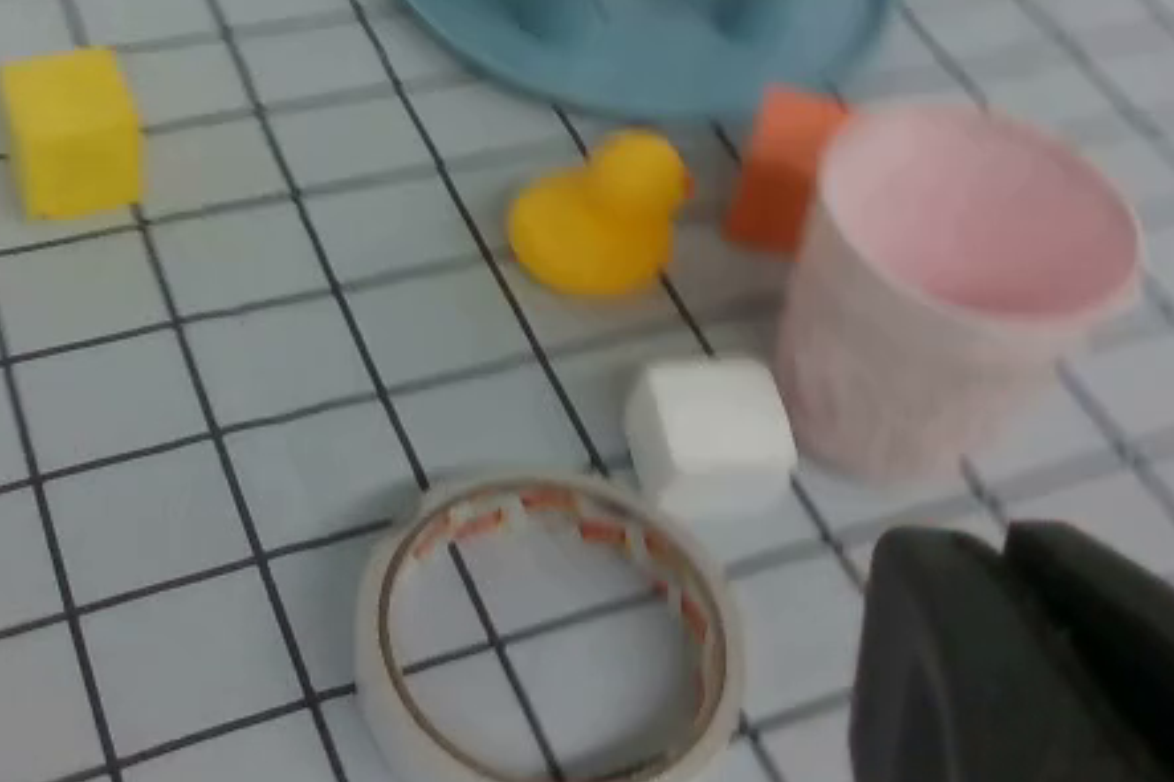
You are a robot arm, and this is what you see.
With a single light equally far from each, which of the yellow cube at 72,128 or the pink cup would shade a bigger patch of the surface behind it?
The pink cup

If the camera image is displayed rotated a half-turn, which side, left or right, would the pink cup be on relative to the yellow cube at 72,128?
Left

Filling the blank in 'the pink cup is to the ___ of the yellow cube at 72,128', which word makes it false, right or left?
Left

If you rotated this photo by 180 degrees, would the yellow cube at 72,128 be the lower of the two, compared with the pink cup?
Yes

